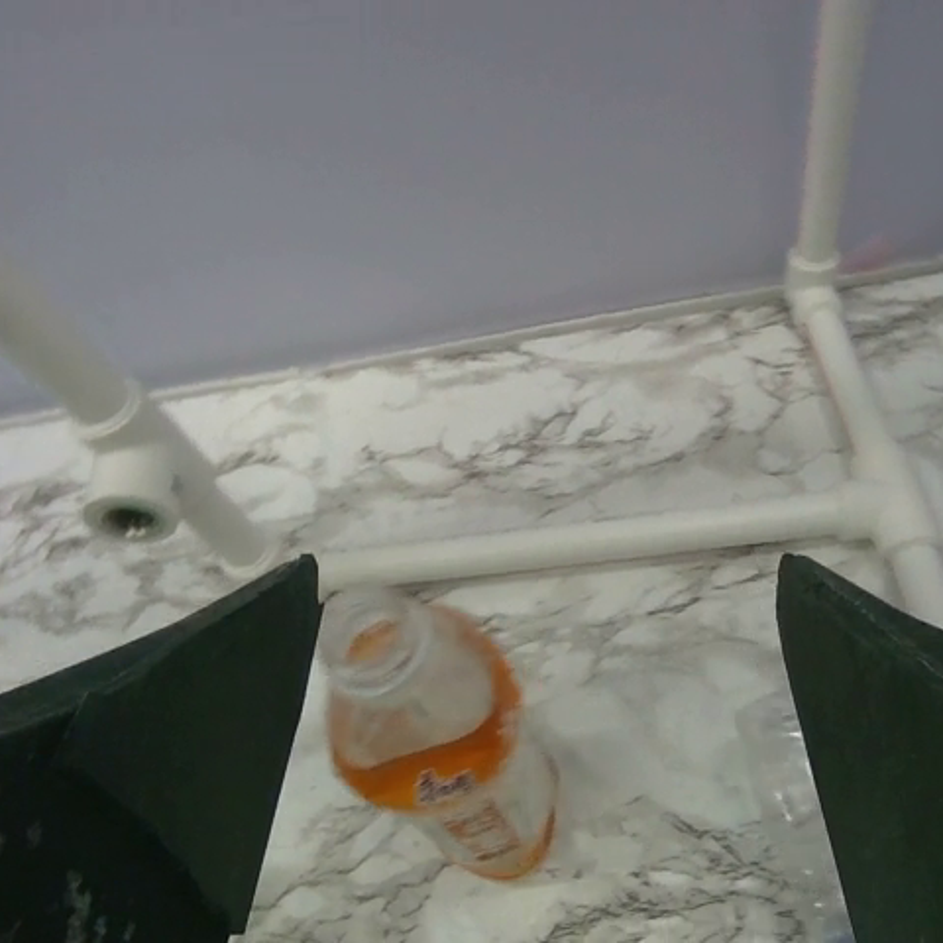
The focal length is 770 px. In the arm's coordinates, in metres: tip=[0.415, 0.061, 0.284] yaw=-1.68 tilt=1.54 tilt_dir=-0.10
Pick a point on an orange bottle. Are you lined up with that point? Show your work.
Orange bottle: at (433, 741)
Where the gripper would land if lowered vertically: (643, 873)
Error right in the image ~ -0.050 m
Error up in the image ~ 0.003 m
Image right, in the arm's axes = (cos(yaw), sin(yaw)) = (cos(-1.68), sin(-1.68)) = (-0.109, -0.994)
Image up, in the arm's axes = (-sin(yaw), cos(yaw)) = (0.994, -0.109)
Move = error right * image right + error up * image up = -0.050 * (-0.109, -0.994) + 0.003 * (0.994, -0.109) = (0.008, 0.049) m
Goal = tip + move = (0.415, 0.061) + (0.008, 0.049) = (0.423, 0.110) m
Distance to move = sqrt(0.008**2 + 0.049**2) = 0.050 m
Lined up (within 0.02 m)? 0.050 >= 0.02, so no
